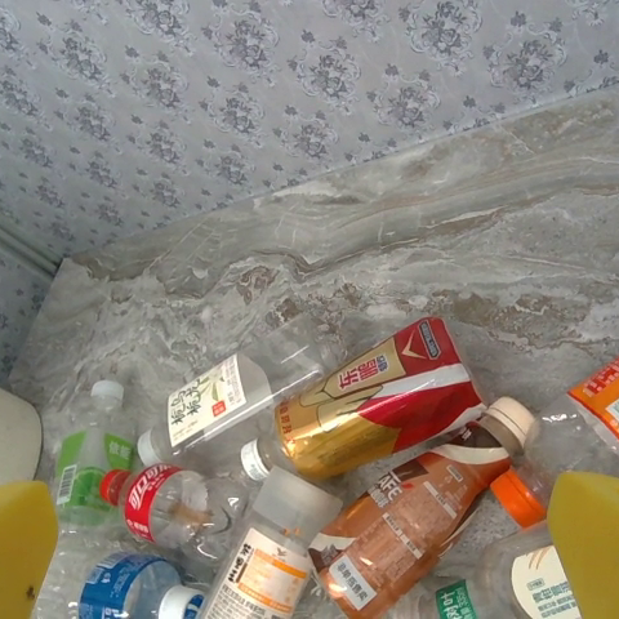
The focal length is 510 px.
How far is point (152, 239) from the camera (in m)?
0.719
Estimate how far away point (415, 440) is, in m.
0.346
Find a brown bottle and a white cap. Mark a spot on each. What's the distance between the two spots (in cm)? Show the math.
Brown bottle: at (396, 531), depth ≈ 28.8 cm
White cap: at (506, 409), depth ≈ 31.8 cm
Offset in the image plane ≈ 9.9 cm
Depth offset = 31.8 − 28.8 = 3.0 cm
Straight-line distance = √(offset in the image plane² + depth offset²) = √(9.9² + 3.0²) = 10.3 cm
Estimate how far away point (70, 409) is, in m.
0.611
